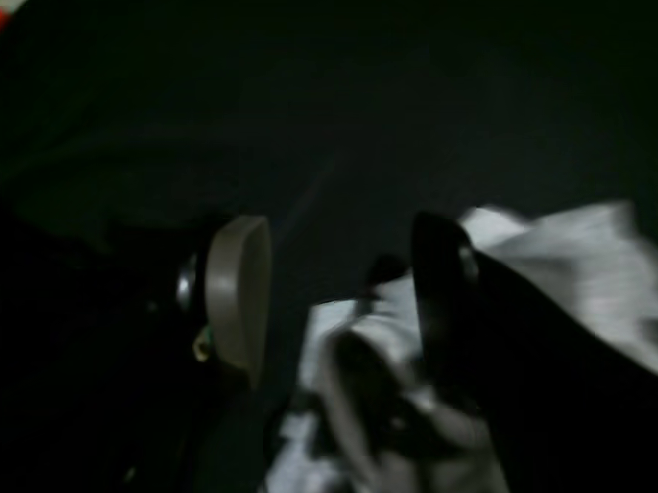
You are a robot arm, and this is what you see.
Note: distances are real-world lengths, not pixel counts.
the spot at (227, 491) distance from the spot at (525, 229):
22.6 cm
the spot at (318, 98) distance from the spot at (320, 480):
25.0 cm
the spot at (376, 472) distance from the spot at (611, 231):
18.7 cm
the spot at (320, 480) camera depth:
21.2 cm
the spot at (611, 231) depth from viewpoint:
23.0 cm
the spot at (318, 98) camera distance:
30.3 cm
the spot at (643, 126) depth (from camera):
24.7 cm
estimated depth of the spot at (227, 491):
22.4 cm
